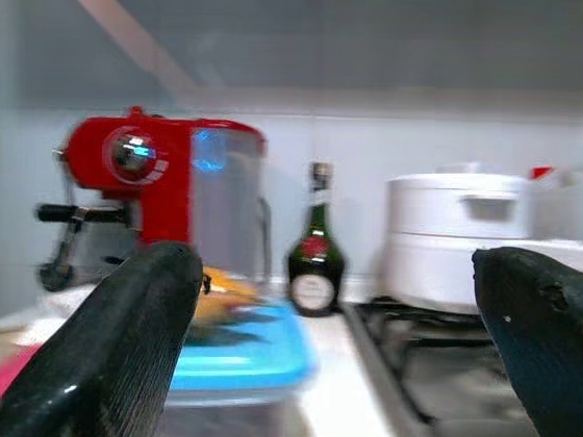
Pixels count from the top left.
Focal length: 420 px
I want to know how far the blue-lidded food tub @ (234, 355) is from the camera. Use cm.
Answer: 23.8 cm
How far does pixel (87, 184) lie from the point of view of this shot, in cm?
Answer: 54.1 cm
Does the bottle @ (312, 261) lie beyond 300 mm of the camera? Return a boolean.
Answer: True
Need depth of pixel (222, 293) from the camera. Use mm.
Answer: 261 mm
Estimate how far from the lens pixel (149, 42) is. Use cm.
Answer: 75.9 cm
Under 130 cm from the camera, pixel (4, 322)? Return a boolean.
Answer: True
